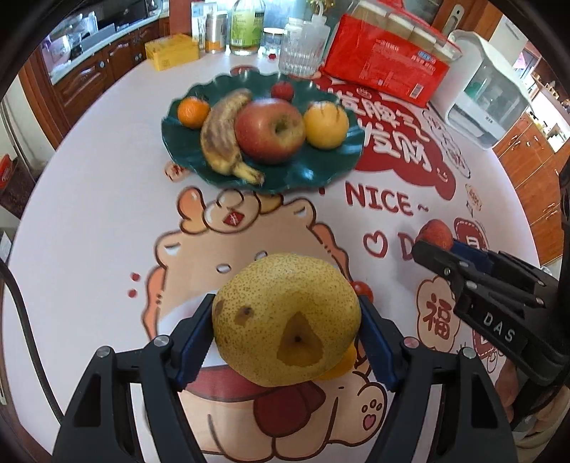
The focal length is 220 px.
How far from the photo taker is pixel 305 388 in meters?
0.143

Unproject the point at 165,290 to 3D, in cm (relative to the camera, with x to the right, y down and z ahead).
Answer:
(-9.6, 4.0, 15.6)

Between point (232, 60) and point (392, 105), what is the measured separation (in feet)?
1.151

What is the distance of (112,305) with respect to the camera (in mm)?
140

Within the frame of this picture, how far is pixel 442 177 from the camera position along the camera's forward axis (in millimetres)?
283

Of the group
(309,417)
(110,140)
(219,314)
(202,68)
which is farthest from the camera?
(202,68)

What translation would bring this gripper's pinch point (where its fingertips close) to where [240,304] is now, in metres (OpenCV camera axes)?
(-0.017, -0.010, -0.047)

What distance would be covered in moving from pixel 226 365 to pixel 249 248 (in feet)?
0.321

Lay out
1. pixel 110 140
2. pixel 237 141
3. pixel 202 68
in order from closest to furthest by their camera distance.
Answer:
pixel 237 141
pixel 110 140
pixel 202 68

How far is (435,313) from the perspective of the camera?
186mm

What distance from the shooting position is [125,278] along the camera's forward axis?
152 mm

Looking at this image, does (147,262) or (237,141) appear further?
(237,141)

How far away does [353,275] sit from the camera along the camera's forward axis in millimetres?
188

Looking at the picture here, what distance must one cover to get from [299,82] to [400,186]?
0.217m

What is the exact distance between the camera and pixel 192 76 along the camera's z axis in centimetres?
29.4

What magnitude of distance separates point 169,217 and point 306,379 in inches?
6.77

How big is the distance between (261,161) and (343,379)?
205mm

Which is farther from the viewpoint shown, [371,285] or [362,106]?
[362,106]

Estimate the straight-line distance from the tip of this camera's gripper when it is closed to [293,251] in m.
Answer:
0.063

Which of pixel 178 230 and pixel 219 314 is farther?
pixel 178 230

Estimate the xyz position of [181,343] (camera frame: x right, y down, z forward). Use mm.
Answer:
(-40, 40, 72)

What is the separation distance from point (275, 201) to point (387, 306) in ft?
0.474

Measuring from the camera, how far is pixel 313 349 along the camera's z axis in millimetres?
85

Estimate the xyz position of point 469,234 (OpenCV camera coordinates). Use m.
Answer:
(0.282, -0.011, 0.245)

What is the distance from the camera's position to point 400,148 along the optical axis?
0.936 feet

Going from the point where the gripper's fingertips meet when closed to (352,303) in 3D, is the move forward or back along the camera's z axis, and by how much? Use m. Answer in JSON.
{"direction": "back", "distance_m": 0.037}

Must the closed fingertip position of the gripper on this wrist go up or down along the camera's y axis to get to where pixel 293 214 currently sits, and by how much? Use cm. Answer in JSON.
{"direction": "up", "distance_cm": 6.0}
